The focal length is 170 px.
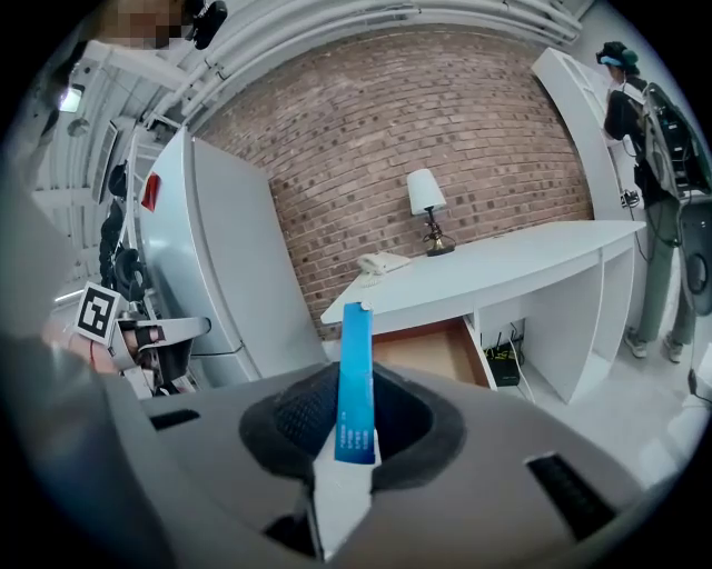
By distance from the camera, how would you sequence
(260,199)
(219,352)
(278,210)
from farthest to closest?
1. (278,210)
2. (260,199)
3. (219,352)

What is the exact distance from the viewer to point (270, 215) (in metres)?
0.81

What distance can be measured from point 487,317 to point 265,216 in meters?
1.25

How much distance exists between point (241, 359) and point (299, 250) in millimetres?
672

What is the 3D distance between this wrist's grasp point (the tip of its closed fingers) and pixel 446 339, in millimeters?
458

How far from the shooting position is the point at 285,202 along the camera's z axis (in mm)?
904

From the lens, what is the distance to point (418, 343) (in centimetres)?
47.3

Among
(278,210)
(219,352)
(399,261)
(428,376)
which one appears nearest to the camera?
(428,376)

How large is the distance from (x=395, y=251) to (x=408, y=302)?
594 mm

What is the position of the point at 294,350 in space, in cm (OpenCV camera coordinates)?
(-28.5, 31.8, 73.4)

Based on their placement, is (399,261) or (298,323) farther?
(298,323)

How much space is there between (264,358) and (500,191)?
136.0 centimetres

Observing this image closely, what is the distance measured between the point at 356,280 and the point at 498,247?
571 millimetres

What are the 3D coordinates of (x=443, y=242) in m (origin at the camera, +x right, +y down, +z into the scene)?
(0.400, -0.183, 0.699)

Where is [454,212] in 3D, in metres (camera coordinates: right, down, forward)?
(0.511, -0.362, 0.754)

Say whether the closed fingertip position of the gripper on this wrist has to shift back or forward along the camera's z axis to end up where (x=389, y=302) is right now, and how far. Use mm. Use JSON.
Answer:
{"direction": "forward", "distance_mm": 234}

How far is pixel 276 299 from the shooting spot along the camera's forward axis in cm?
71.4

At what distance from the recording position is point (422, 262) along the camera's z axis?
637 mm

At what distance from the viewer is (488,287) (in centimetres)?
26.2

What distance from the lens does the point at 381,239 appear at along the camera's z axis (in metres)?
0.86

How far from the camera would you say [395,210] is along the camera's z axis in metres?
0.81

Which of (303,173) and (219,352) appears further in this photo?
(303,173)

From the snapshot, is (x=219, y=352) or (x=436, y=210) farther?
(x=436, y=210)

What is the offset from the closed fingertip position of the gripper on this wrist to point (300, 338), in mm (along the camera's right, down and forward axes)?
(-271, 232, 711)

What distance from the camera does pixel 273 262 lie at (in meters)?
0.76

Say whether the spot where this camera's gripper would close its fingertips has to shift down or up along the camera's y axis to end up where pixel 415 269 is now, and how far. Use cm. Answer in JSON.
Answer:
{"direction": "up", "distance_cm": 10.0}

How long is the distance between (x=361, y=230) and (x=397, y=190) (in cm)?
28.3
